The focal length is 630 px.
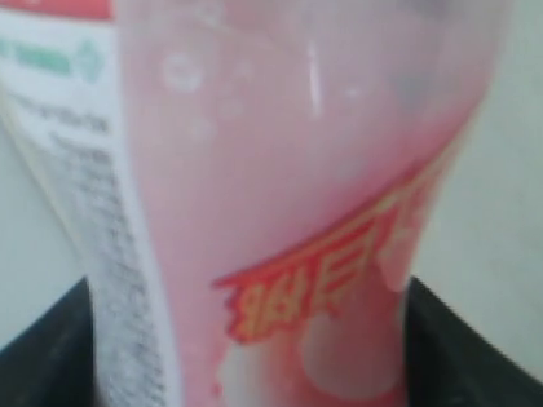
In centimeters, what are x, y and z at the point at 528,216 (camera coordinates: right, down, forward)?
(11.3, 0.5, 28.7)

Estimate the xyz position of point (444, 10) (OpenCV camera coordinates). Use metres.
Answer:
(0.069, -0.077, 0.252)

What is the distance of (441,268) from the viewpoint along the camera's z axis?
32.9cm

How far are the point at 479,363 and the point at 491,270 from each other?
238 mm

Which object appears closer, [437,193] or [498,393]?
[498,393]

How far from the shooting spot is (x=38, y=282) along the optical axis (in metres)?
0.492

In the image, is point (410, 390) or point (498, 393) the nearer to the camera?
point (498, 393)

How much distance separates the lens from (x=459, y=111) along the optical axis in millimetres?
272

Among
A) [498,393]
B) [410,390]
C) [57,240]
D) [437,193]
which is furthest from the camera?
[57,240]

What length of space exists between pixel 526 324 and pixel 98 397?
0.881ft

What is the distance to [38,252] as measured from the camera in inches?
19.45

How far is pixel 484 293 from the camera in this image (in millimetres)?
324

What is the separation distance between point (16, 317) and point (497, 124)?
0.369m

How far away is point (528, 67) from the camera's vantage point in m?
0.249

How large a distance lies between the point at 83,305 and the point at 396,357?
5.1 centimetres

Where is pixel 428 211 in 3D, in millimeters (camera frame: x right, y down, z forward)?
(75, 3, 308)

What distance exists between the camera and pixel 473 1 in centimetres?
24.4

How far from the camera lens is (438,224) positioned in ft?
1.031

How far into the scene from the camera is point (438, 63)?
26.3 cm

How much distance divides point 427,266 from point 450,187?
53 millimetres

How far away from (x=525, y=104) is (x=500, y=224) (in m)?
0.062

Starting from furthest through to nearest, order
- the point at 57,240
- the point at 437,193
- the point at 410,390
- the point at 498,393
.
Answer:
1. the point at 57,240
2. the point at 437,193
3. the point at 410,390
4. the point at 498,393
